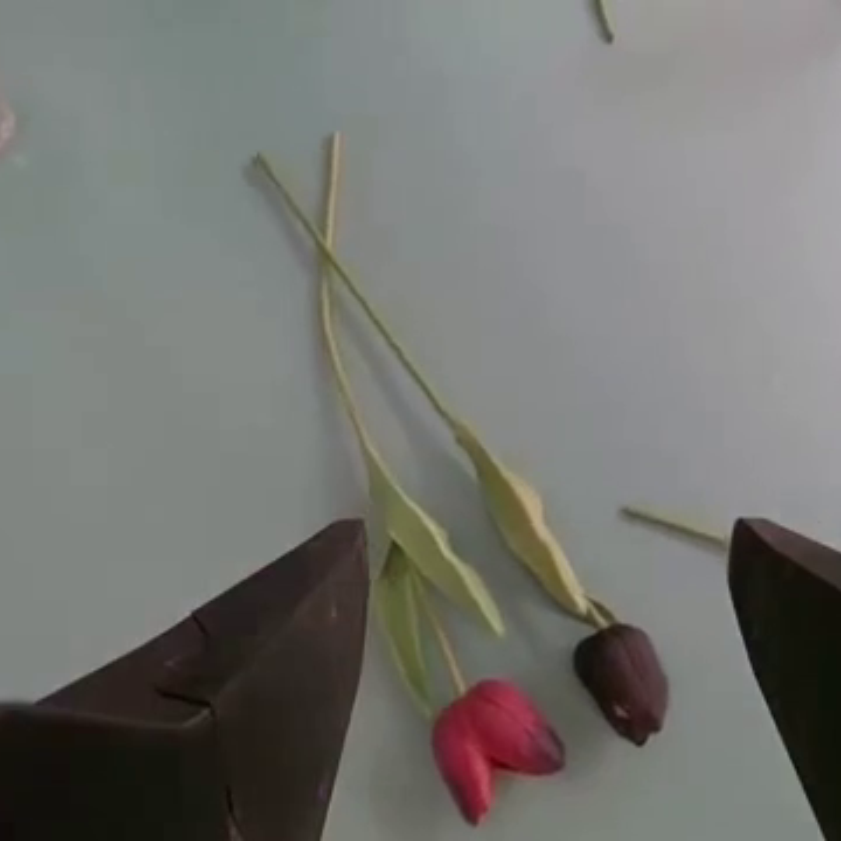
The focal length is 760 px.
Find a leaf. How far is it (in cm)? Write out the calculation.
Pixel: (395, 594)
Endpoints: (394, 542), (405, 682)
Size in the image = sqrt((405 - 394)^2 + (682 - 542)^2) = 140 px
True size: about 5.9 cm
Distance from the camera = focal length * true size / size in the image = 760 * 5.9 / 140 = 32.0 cm
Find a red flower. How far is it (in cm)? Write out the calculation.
Pixel: (494, 734)
Endpoints: (442, 776), (538, 713)
Size in the image = sqrt((538 - 442)^2 + (776 - 713)^2) = 115 px
True size: about 4.4 cm
Distance from the camera = focal length * true size / size in the image = 760 * 4.4 / 115 = 29.1 cm
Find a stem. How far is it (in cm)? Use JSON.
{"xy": [260, 162], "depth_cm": 38.9}
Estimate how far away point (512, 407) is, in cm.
36.2
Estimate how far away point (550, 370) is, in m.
0.368
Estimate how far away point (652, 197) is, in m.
0.399
